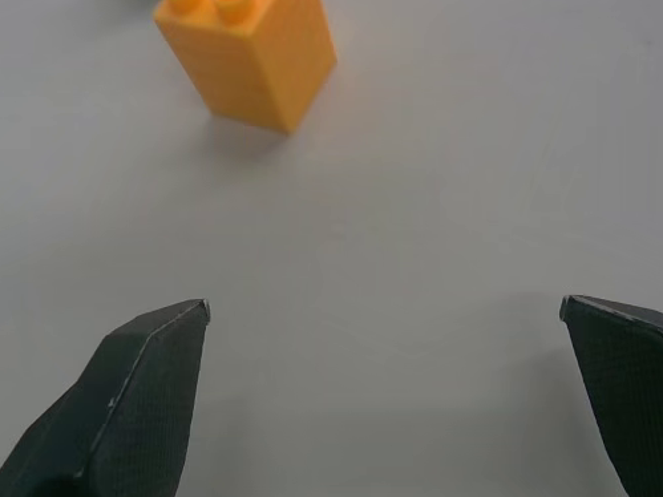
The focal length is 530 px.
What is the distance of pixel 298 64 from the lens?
138mm

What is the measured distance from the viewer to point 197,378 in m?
0.090

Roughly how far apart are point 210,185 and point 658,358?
111 mm

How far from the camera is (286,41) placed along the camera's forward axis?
0.428 ft

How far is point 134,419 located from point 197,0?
99 millimetres

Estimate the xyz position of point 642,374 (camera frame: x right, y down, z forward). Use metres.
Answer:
(0.045, 0.018, 0.074)

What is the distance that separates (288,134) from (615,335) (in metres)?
0.097

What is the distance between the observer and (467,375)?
98 mm

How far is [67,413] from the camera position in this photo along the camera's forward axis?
61mm

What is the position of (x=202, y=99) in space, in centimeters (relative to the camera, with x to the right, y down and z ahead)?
(-3.7, -4.2, 15.1)

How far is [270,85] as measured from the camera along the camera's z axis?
132 mm

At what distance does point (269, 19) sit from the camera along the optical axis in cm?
12.2

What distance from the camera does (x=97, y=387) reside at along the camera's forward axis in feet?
0.209

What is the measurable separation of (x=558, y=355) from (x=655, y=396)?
0.082ft

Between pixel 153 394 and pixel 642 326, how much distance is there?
2.77 inches

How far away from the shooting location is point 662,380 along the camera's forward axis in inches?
2.76

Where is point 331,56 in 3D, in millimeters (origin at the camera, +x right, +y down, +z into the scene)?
(0, -54, 150)

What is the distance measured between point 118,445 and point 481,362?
66 millimetres
